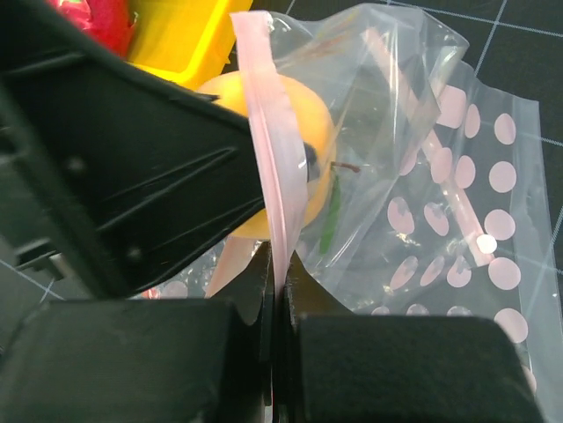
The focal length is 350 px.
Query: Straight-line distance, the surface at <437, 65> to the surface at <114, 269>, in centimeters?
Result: 34.4 cm
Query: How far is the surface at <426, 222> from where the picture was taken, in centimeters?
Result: 29.8 cm
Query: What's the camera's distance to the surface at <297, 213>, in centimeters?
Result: 11.7 cm
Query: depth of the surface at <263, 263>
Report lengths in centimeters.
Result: 11.7 cm
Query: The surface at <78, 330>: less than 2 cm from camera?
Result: no
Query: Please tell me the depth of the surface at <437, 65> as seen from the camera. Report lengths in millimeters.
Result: 329 mm
